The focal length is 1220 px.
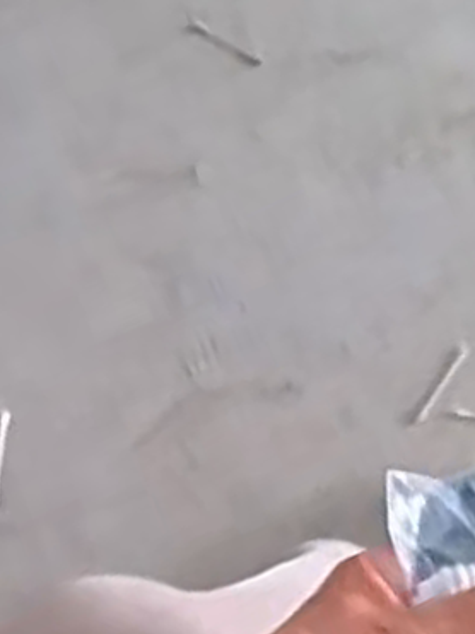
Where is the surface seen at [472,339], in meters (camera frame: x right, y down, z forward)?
(0.187, 0.017, 0.979)

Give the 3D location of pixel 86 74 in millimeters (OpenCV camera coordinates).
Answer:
(-133, -213, 1066)

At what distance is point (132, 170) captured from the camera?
3.374 feet

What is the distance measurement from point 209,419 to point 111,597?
0.502 m

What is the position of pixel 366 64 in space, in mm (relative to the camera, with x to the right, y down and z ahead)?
(116, -227, 1082)

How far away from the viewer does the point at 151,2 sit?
1.103 meters

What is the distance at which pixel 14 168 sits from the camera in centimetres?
103.5

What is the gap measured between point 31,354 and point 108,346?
59 millimetres

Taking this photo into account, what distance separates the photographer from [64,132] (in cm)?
104.1

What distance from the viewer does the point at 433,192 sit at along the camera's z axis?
102.8 cm

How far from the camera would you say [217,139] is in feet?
3.450

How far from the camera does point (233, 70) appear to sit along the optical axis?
108.4 centimetres

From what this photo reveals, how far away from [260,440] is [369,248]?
18.4cm

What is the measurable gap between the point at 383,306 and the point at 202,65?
0.280 metres

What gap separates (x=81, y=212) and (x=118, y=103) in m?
0.109

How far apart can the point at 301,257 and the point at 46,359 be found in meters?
0.219

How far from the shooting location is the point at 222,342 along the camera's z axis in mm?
972

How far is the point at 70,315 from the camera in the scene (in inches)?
38.60
